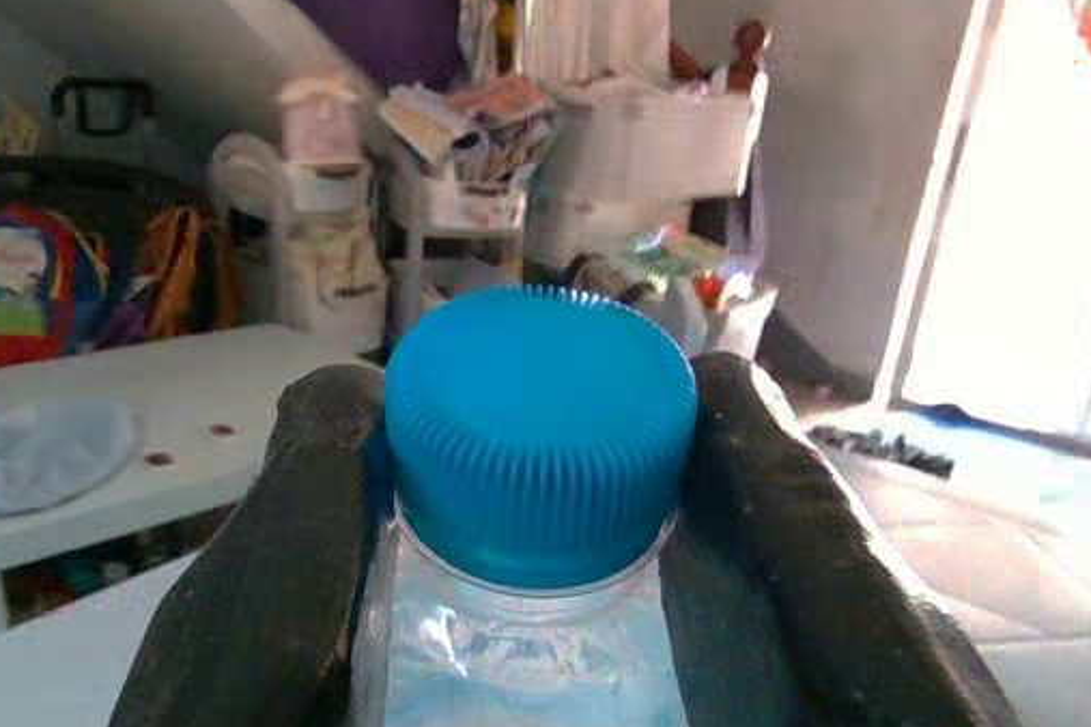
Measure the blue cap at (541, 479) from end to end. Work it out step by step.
Physical size ≈ 3.1 cm
Edges: (541, 289), (541, 588)
Apparent size = 588 − 289 = 299 px
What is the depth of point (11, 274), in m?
1.38
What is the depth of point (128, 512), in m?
0.97
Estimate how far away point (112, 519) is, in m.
0.96
